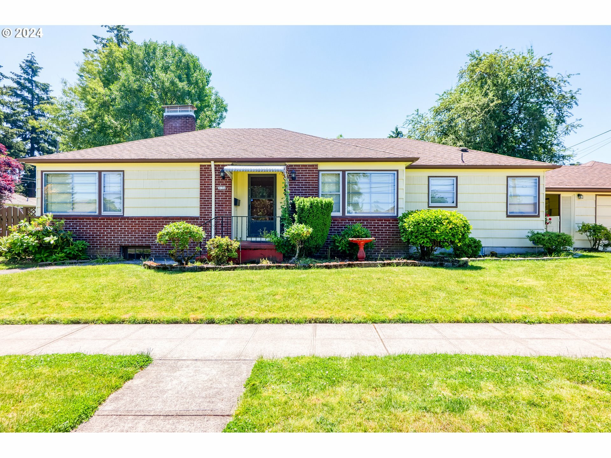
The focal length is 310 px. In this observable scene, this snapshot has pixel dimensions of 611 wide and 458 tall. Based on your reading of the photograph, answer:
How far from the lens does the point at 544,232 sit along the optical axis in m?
10.9

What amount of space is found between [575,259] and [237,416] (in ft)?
37.3

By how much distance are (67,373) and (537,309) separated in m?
6.53

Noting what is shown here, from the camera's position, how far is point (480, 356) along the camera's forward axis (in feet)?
11.4

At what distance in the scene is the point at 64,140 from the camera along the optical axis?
74.4 ft

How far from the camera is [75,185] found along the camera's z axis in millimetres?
10438

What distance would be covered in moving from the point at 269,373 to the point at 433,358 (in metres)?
1.77

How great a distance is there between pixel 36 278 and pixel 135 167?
4555mm

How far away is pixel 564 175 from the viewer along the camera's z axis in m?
13.9

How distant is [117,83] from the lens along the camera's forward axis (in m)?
20.9

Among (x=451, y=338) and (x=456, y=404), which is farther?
(x=451, y=338)

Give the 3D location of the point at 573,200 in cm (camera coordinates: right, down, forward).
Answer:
(1079, -113, 1259)

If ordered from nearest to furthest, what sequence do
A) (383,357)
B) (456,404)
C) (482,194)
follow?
1. (456,404)
2. (383,357)
3. (482,194)

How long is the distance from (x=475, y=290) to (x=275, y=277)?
4174mm

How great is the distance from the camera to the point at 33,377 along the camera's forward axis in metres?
2.96

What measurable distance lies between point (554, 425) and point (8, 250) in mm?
12859

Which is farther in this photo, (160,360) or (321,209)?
(321,209)

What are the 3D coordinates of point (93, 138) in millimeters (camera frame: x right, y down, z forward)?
(-15053, -6413, 22219)

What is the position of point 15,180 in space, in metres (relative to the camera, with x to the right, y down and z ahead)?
(-14.51, -2.43, 15.66)

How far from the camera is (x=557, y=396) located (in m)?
2.60

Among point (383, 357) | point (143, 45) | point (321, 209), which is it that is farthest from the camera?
point (143, 45)

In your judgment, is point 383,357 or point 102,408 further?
point 383,357

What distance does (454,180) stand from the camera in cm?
1095
